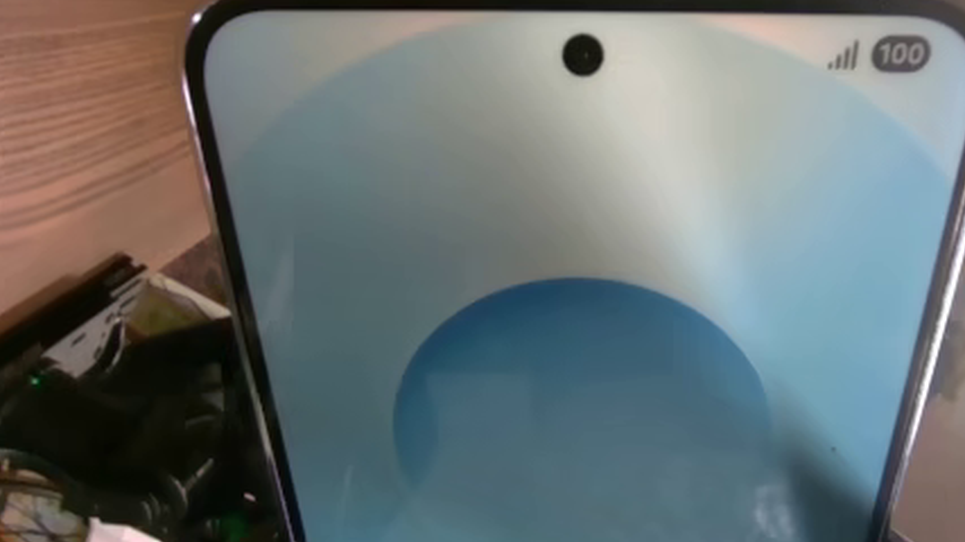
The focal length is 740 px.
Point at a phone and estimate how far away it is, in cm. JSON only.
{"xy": [595, 199], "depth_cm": 6.8}
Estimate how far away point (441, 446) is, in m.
0.080
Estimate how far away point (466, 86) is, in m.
0.064
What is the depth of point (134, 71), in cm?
43.7
